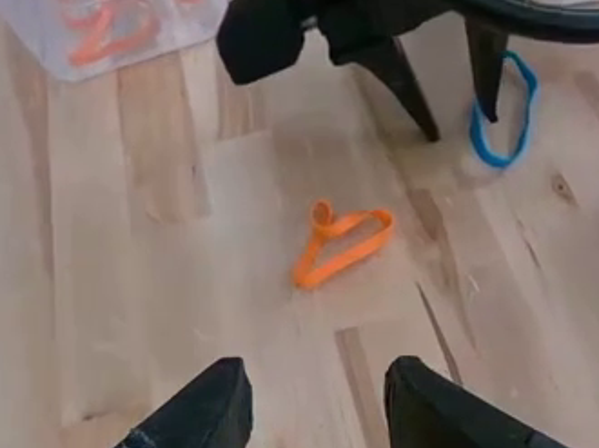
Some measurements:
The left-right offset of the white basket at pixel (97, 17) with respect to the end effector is 111 mm left.
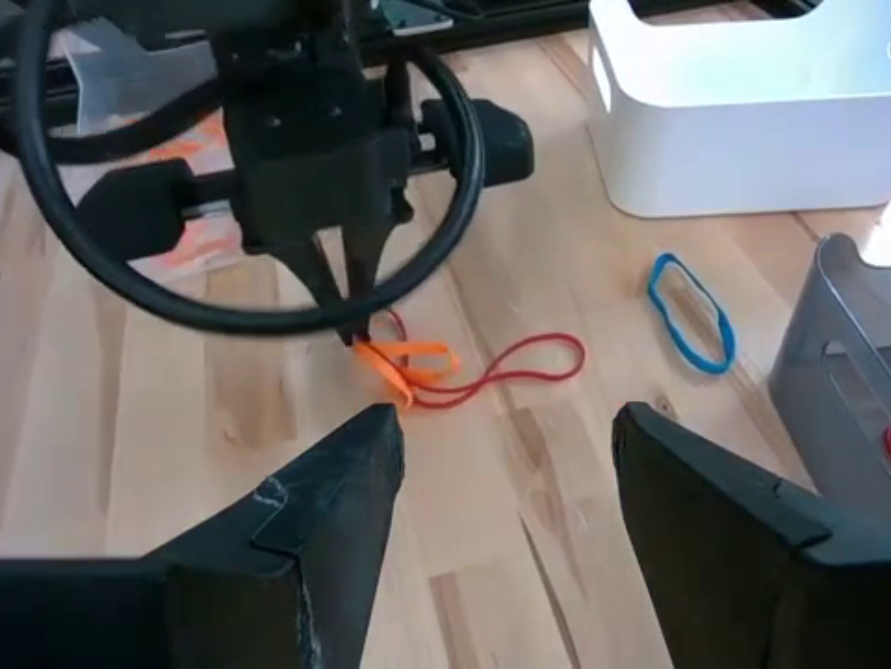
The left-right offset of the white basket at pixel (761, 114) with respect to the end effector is 144 mm right.
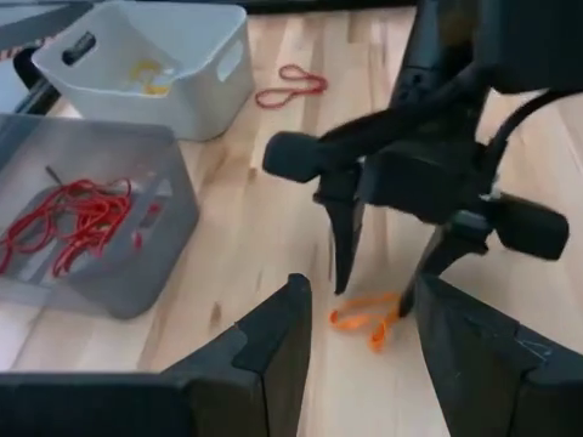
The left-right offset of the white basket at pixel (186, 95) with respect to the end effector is 144 mm left.
